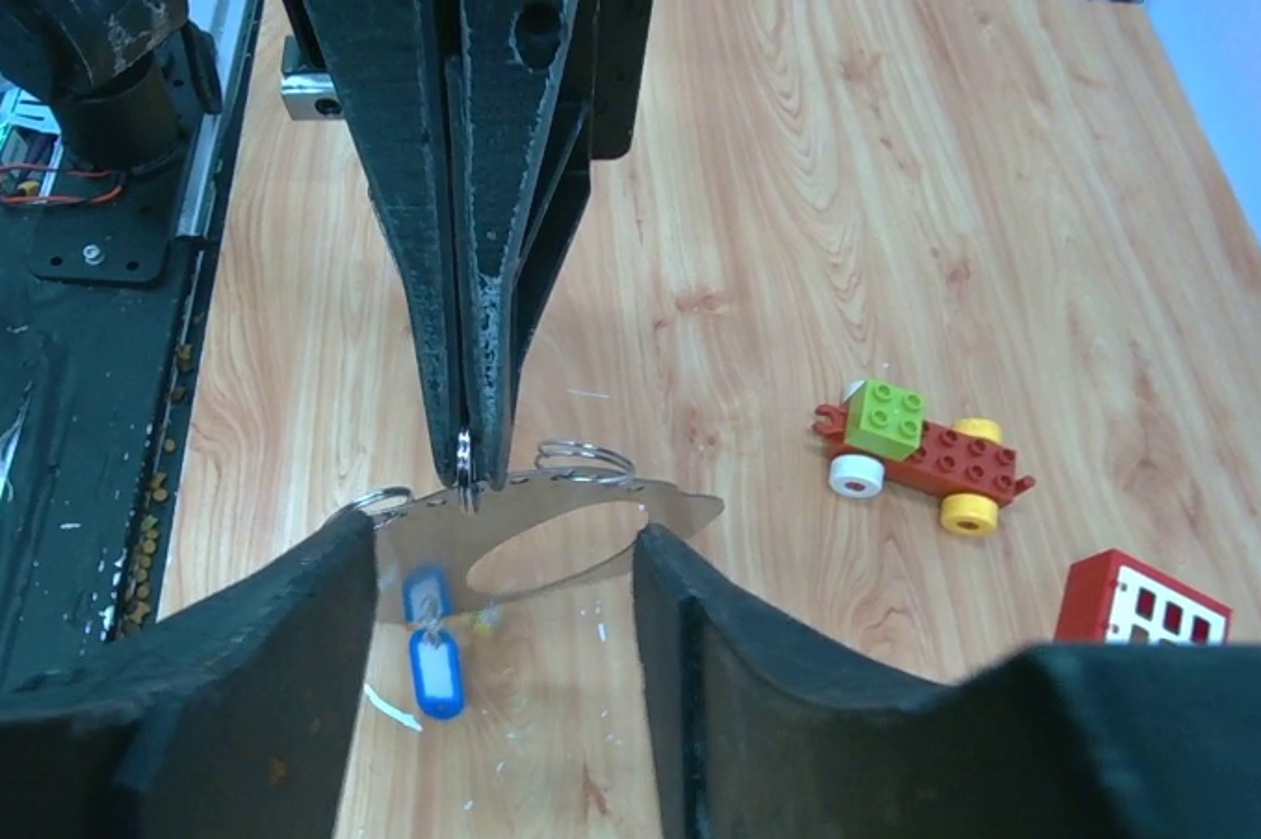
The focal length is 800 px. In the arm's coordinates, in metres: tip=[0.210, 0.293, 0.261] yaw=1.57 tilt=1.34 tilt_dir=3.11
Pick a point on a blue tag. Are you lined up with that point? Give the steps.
Blue tag: pixel (439, 672)
Where the gripper would land if lowered vertically: (442, 708)
Gap right in the picture ≈ -0.003 m
Gap up in the picture ≈ 0.014 m
Picture right, in the arm's axes = (cos(yaw), sin(yaw)) = (cos(1.57), sin(1.57)) = (0.001, 1.000)
Picture up, in the arm's axes = (-sin(yaw), cos(yaw)) = (-1.000, 0.001)
Move = gap right * picture right + gap up * picture up = -0.003 * (0.001, 1.000) + 0.014 * (-1.000, 0.001) = (-0.014, -0.003) m
New position = tip + move = (0.210, 0.293) + (-0.014, -0.003) = (0.196, 0.290) m
Length of the move = sqrt((-0.014)^2 + (-0.003)^2) = 0.014 m
Lined up (within 0.02 m)? 0.014 < 0.02, so yes
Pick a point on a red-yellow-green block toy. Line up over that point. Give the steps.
Red-yellow-green block toy: pixel (925, 455)
Where the gripper would land if lowered vertically: (442, 708)
Gap right in the picture ≈ 0.245 m
Gap up in the picture ≈ 0.130 m
Picture right, in the arm's axes = (cos(yaw), sin(yaw)) = (cos(1.57), sin(1.57)) = (0.001, 1.000)
Picture up, in the arm's axes = (-sin(yaw), cos(yaw)) = (-1.000, 0.001)
Move = gap right * picture right + gap up * picture up = 0.245 * (0.001, 1.000) + 0.130 * (-1.000, 0.001) = (-0.130, 0.245) m
New position = tip + move = (0.210, 0.293) + (-0.130, 0.245) = (0.080, 0.538) m
Length of the move = sqrt((-0.130)^2 + 0.245^2) = 0.277 m
Lined up before the move (within 0.02 m)? 0.277 >= 0.02, so no
